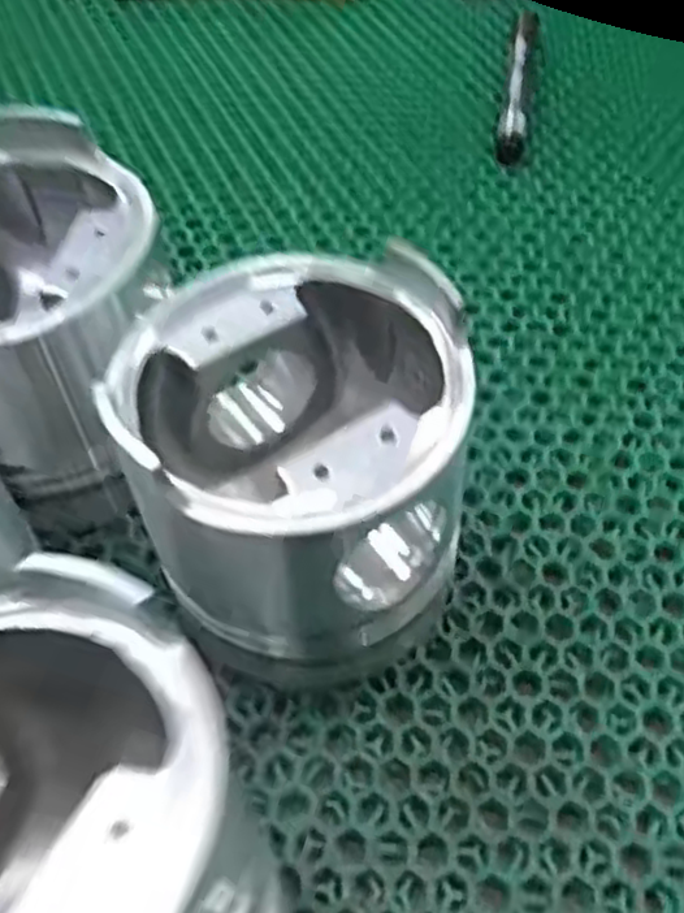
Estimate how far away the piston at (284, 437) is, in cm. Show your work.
Edges: (284, 253), (284, 686)
Actual size ≈ 13.6 cm
Size in the image = 686 - 253 = 433 px
Focal length ≈ 870 px
Depth = focal length · actual size / size in the image = 870 · 13.6 / 433 = 27.3 cm
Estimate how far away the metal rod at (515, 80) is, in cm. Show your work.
Edges: (524, 10), (508, 167)
Actual size ≈ 9.0 cm
Size in the image = √((524 - 508)² + (167 - 10)²) = 158 px
Depth = focal length · actual size / size in the image = 870 · 9.0 / 158 = 49.6 cm
